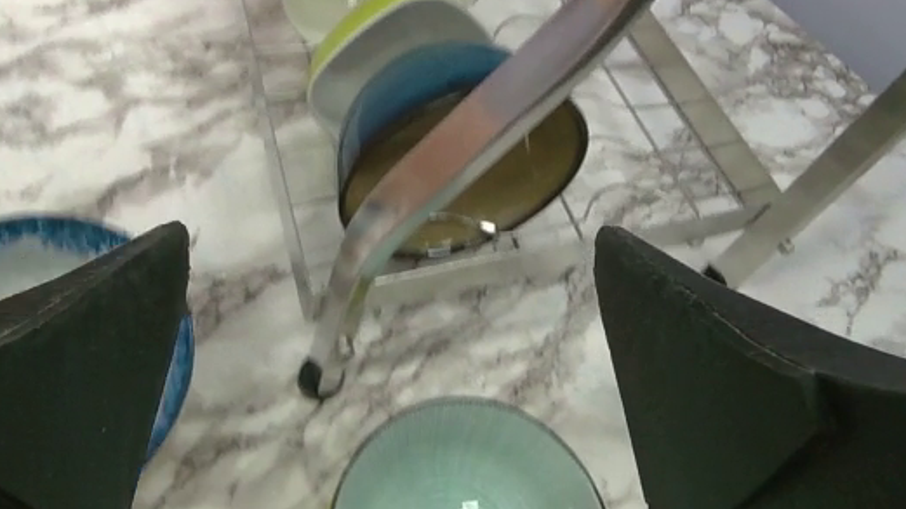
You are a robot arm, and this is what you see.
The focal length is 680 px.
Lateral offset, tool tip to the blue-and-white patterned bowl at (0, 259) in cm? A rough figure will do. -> 17 centimetres left.
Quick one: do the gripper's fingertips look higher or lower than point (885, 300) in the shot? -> Higher.
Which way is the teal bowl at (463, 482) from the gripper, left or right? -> Right.
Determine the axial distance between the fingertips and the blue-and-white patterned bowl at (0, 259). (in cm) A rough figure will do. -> About 6 centimetres.
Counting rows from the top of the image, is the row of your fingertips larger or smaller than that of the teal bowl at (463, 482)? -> Smaller.
